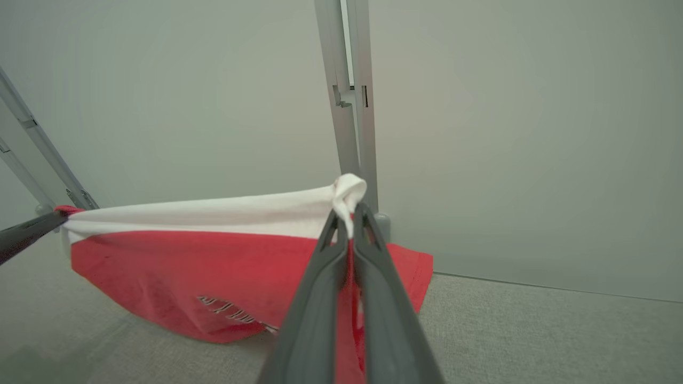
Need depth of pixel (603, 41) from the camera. Around 12.5 inches.
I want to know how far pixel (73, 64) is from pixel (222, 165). Around 16.0 inches.
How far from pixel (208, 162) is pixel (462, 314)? Around 23.4 inches.
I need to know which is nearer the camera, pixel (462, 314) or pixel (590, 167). Pixel (462, 314).
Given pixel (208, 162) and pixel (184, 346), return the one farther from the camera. Pixel (208, 162).
